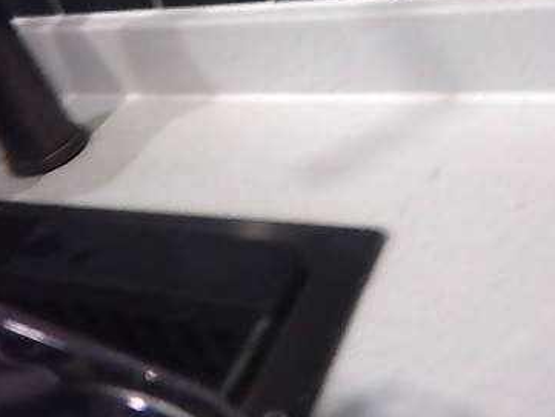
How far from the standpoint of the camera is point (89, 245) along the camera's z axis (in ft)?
1.144

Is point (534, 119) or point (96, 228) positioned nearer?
point (534, 119)

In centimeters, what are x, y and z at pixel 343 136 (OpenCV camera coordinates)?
(3.5, -3.8, 36.8)

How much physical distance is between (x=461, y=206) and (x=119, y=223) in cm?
16.7

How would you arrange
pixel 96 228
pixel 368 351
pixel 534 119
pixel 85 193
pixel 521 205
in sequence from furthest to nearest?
1. pixel 85 193
2. pixel 96 228
3. pixel 534 119
4. pixel 521 205
5. pixel 368 351

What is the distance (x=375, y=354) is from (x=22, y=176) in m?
0.265

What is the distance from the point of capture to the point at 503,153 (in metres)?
0.318

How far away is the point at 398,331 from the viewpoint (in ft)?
0.849

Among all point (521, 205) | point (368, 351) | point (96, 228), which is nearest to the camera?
point (368, 351)

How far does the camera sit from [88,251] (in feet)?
1.134

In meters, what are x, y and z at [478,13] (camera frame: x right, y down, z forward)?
(0.096, -0.094, 0.324)

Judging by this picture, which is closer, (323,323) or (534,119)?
(323,323)

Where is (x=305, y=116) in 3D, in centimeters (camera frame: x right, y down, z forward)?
(1.5, -5.2, 39.6)

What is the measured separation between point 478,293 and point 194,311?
0.118m

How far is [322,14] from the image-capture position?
0.367 m

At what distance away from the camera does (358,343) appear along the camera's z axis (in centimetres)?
26.0

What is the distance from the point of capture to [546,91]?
0.337 m

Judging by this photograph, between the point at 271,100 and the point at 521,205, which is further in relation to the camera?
the point at 271,100

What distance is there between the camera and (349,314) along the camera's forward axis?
0.885 feet

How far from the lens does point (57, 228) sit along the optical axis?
0.369 meters

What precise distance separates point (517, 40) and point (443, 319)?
150 mm

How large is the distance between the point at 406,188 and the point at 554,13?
106mm

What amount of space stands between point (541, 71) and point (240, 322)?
0.188 metres
